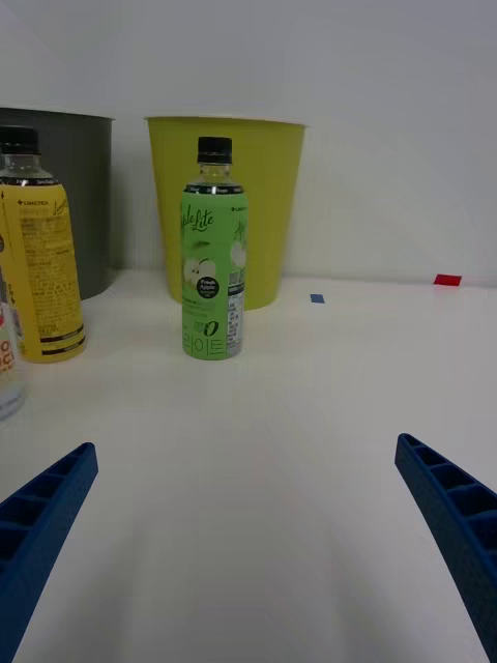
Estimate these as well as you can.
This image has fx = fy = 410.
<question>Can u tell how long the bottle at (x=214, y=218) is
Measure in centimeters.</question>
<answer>That's around 20.5 cm.</answer>
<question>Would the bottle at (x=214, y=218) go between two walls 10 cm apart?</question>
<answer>Yes</answer>
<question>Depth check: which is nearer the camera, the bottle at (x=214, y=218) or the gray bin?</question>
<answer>The bottle is in front.</answer>
